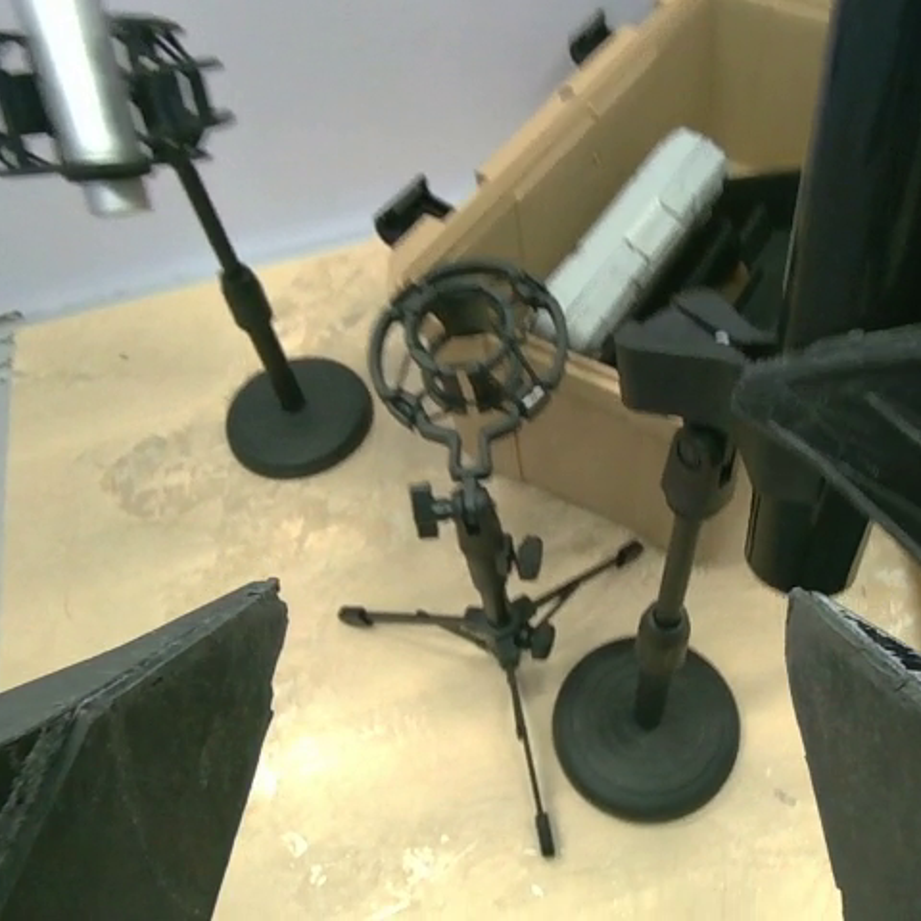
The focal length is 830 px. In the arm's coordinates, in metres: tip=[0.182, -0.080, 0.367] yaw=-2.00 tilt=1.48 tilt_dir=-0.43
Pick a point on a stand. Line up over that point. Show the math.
Stand: at (532, 768)
Where the gripper would land: (591, 911)
Gap right in the image ≈ -0.032 m
Gap up in the image ≈ 0.069 m
Image right, in the arm's axes = (cos(yaw), sin(yaw)) = (cos(-2.00), sin(-2.00)) = (-0.416, -0.909)
Image up, in the arm's axes = (-sin(yaw), cos(yaw)) = (0.909, -0.416)
Move = gap right * image right + gap up * image up = -0.032 * (-0.416, -0.909) + 0.069 * (0.909, -0.416) = (0.076, 0.000) m
Goal = tip + move = (0.182, -0.080) + (0.076, 0.000) = (0.258, -0.080) m
Distance to move = sqrt(0.076^2 + 0.000^2) = 0.076 m
Lined up already (within 0.02 m)? 0.076 >= 0.02, so no
